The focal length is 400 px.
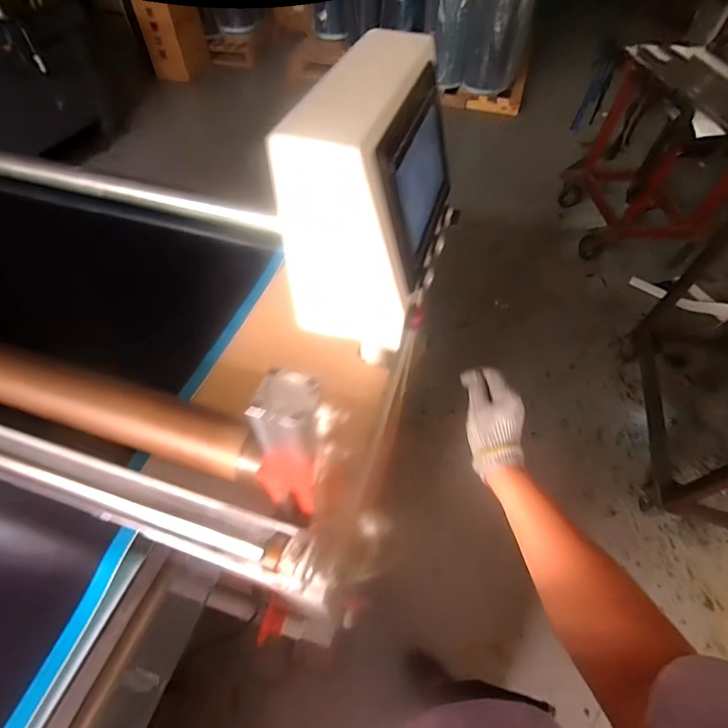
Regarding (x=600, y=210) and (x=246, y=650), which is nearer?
(x=246, y=650)

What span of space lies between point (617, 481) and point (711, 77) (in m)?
1.959

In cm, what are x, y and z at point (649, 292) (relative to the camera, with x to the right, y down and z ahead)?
(150.2, -37.6, 210.8)

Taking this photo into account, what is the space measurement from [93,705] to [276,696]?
82.1cm

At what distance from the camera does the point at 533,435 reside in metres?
1.791

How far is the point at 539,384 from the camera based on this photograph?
1.780 m

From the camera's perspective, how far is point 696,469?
1.564 meters

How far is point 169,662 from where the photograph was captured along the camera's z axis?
1.785ft

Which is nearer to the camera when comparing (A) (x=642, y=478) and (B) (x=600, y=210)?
(A) (x=642, y=478)

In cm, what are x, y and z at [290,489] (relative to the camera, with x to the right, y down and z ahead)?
(-7.9, 13.5, 42.8)

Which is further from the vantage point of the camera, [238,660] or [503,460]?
[238,660]

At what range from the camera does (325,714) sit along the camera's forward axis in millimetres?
1103

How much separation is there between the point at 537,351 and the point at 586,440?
1.410 ft

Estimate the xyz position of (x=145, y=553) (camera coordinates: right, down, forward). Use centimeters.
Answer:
(-31.9, 27.7, 58.5)

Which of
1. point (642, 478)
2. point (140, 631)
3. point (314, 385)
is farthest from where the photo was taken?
point (642, 478)

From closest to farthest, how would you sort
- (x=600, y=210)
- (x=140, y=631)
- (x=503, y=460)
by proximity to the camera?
(x=503, y=460)
(x=140, y=631)
(x=600, y=210)

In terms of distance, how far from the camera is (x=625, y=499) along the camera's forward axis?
4.938ft

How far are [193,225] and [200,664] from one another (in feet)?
4.027

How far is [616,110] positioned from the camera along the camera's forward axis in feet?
7.202

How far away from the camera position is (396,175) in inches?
13.85

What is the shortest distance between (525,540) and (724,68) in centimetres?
259.9

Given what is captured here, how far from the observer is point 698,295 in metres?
2.241

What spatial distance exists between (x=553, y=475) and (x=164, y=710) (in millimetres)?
1564
